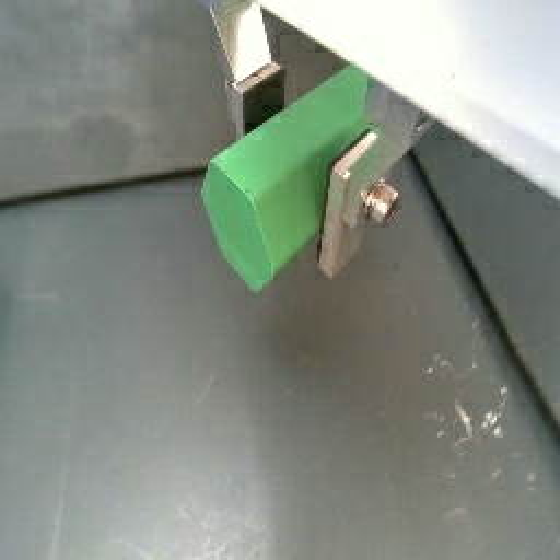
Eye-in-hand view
Operator: Quick check: how far is the surface at <119, 427> from the surface at <379, 156>?
Robot: About 6 in
Operator: Camera-to-surface at <445, 101> range?
Robot: About 3 in
Operator: If I'm looking through this camera, how far away is the surface at <165, 407>?
Robot: About 7 in
Operator: I'd like the distance from the camera to the surface at <475, 462>.
Robot: About 7 in
Operator: What's the distance between the surface at <132, 101> and the surface at <445, 101>?
Robot: About 9 in
